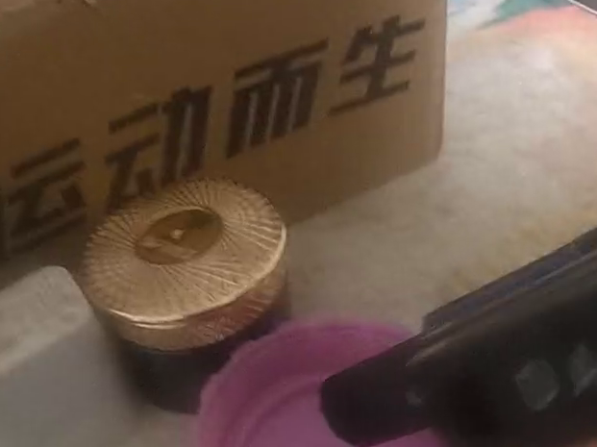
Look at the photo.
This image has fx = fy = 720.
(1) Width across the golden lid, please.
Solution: 0.053 m
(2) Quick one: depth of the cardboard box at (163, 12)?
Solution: 0.167 m
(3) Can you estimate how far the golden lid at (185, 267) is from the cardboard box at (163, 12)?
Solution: 0.067 m
